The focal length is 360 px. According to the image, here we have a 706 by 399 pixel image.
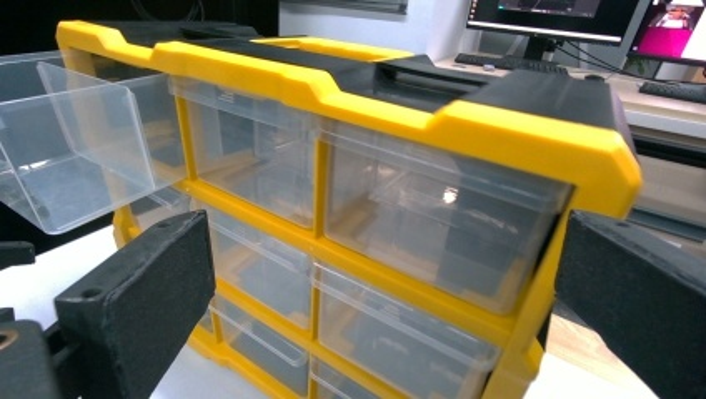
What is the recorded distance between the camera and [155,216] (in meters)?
0.346

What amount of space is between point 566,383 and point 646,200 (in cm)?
107.4

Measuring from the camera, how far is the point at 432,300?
193mm

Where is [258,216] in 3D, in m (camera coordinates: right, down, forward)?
(-0.064, 0.012, 0.250)

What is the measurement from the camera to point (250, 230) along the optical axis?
26.4cm

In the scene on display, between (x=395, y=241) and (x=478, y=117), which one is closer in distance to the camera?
(x=478, y=117)

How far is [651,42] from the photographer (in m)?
1.254

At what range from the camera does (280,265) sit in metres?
0.268

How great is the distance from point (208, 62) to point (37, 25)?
1.200m

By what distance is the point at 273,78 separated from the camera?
19.1cm

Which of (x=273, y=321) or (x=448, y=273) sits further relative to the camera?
(x=273, y=321)

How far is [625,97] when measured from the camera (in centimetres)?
113.9

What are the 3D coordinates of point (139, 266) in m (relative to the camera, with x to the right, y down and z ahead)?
(-0.039, 0.012, 0.066)

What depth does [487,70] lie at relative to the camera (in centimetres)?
138.1

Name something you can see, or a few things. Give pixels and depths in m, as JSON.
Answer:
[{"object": "monitor", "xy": [566, 17], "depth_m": 1.390}, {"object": "box", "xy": [467, 123], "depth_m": 0.140}, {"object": "open drawer", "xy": [75, 158], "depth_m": 0.220}]

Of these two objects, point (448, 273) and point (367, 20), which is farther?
point (367, 20)

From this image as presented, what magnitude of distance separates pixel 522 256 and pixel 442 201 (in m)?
0.044

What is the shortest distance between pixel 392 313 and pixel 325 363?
0.331 ft
